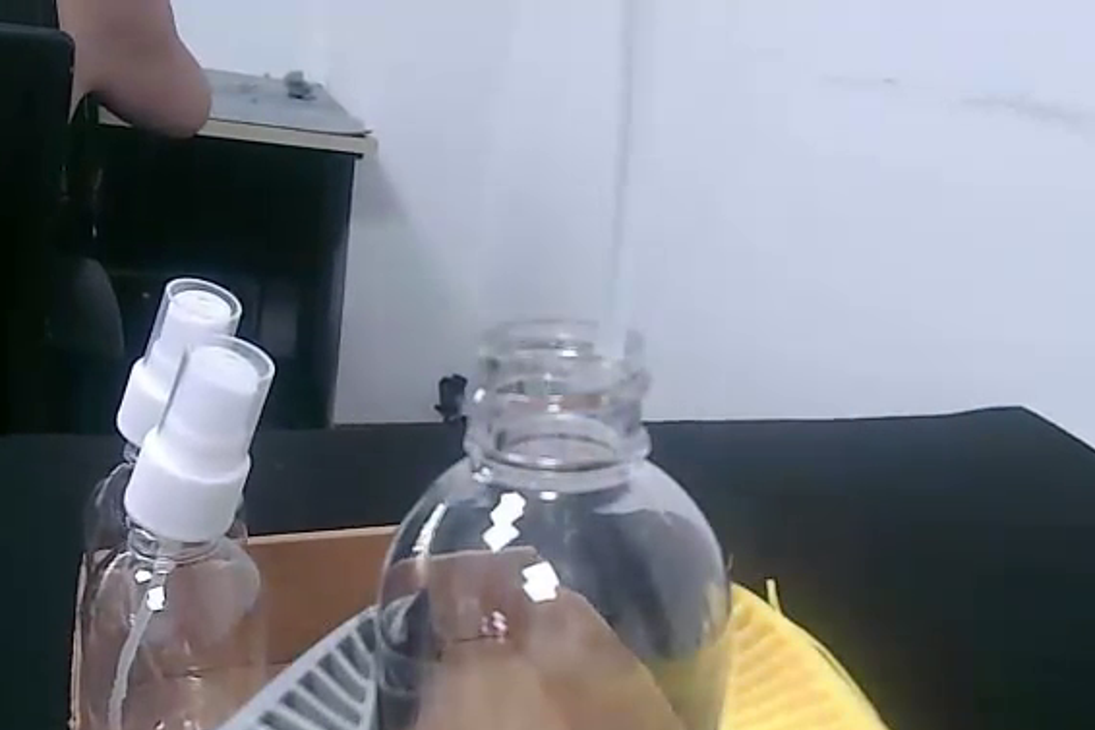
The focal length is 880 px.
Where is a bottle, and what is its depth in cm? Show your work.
Pixel: (556, 605)
Edges: (378, 626), (724, 626)
Apparent span = 724 - 378 = 346 px
Real span ≈ 4.1 cm
Distance = focal length × real span / apparent span = 880 × 4.1 / 346 = 10.4 cm
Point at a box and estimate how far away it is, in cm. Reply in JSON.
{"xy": [320, 576], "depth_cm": 29.3}
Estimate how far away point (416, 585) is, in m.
0.102
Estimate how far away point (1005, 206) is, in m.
0.784
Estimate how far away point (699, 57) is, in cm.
113.9
